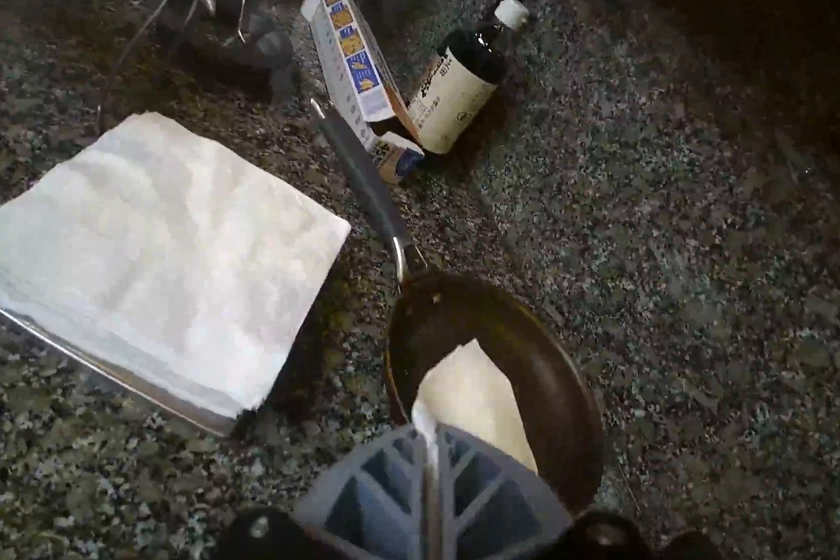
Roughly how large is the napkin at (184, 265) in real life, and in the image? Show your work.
Actual size: about 16.7 cm
Edge pixels: (31, 187), (300, 324)
Size in the image = sqrt((300 - 31)^2 + (324 - 187)^2) = 302 px
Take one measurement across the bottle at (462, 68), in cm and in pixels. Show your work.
Actual size: about 6.8 cm
Edge pixels: (441, 52), (493, 91)
Size in the image = sqrt((493 - 441)^2 + (91 - 52)^2) = 65 px
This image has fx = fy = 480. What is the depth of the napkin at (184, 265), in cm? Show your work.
Distance = focal length * actual size / size in the image = 480 * 16.7 / 302 = 26.5 cm
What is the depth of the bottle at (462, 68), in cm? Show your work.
Distance = focal length * actual size / size in the image = 480 * 6.8 / 65 = 50.2 cm
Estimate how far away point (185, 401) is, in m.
0.257
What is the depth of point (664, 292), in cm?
42.5
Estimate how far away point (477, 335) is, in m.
0.423
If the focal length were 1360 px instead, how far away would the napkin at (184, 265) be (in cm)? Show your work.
Distance = focal length * actual size / size in the image = 1360 * 16.7 / 302 = 75.2 cm
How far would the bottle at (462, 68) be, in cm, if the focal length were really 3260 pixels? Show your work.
Distance = focal length * actual size / size in the image = 3260 * 6.8 / 65 = 341.0 cm
